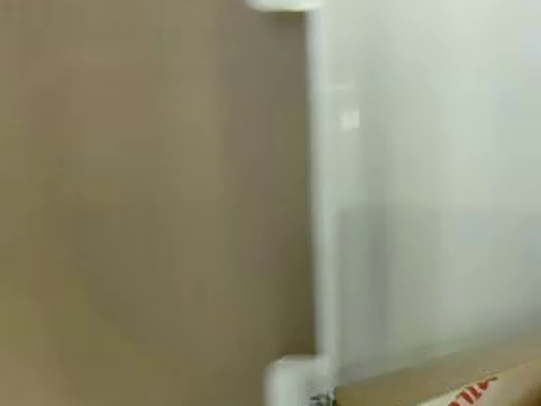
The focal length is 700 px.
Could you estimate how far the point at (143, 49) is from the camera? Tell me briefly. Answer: 8.0 in or so.
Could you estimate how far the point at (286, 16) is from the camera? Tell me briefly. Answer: 7.7 in or so.
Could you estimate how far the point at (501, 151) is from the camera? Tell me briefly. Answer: 7.5 in or so.
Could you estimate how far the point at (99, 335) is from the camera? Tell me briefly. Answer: 9.1 in or so.
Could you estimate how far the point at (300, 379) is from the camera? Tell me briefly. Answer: 7.9 in or so.
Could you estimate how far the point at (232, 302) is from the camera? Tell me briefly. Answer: 8.7 in or so.
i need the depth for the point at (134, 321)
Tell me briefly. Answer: That's 9.0 in.
